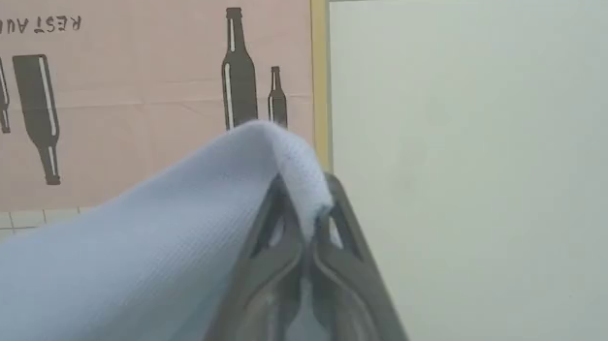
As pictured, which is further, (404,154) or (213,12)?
(404,154)

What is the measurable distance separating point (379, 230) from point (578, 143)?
365 mm

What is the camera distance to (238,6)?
1.785 feet

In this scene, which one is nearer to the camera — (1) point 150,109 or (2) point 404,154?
(1) point 150,109

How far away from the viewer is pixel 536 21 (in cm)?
73.9

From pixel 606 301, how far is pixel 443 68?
0.561 meters

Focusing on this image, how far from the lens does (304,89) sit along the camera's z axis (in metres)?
0.581

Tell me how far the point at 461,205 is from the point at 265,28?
480 mm

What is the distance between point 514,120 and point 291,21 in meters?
0.442

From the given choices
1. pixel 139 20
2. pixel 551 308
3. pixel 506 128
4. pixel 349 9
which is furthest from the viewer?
pixel 551 308

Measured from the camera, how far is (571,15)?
0.738 m

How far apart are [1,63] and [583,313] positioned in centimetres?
104.4

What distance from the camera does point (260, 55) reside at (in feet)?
1.851

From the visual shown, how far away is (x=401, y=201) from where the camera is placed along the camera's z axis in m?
0.824

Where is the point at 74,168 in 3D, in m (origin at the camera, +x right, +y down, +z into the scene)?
(-0.292, -0.002, 0.597)

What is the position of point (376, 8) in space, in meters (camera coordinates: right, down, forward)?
(0.111, -0.245, 0.711)

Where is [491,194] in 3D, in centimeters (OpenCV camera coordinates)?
(32.2, 4.1, 83.1)

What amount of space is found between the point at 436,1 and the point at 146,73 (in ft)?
1.455

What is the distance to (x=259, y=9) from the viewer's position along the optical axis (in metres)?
0.546

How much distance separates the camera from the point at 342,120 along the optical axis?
2.522 feet

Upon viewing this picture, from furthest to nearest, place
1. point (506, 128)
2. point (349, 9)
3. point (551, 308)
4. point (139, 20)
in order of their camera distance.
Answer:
point (551, 308) > point (506, 128) > point (349, 9) > point (139, 20)

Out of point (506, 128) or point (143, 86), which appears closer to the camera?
point (143, 86)

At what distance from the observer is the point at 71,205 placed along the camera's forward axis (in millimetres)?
611
